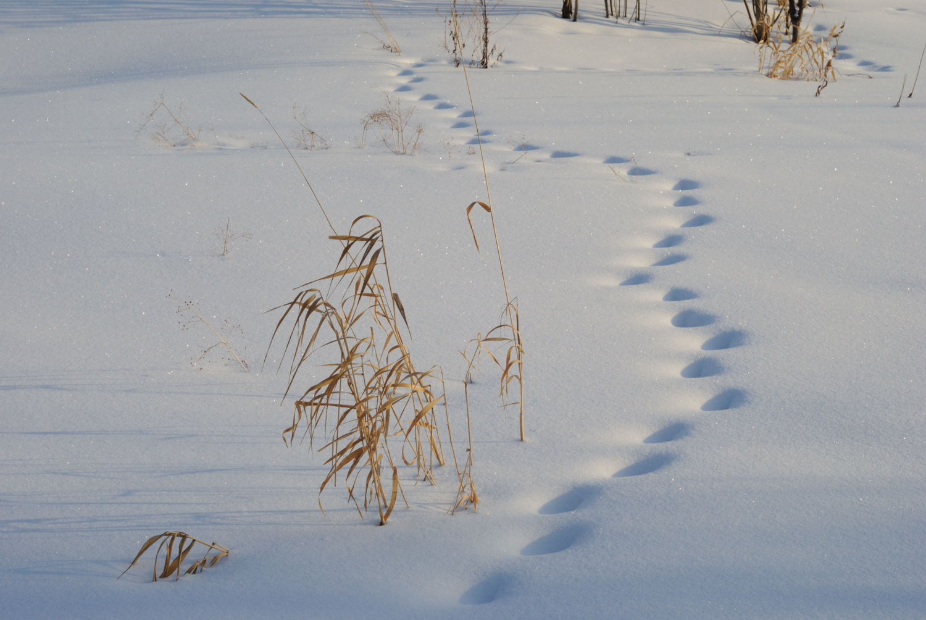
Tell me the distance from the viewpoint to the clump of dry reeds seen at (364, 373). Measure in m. 2.055 metres.
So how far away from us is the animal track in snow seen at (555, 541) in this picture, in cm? That's 169.0 centimetres.
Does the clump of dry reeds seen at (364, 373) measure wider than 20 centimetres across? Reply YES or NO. YES.
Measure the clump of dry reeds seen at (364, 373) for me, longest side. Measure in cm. Maybe 91.1 centimetres.
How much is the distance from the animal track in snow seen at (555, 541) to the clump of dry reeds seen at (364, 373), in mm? 601 millimetres
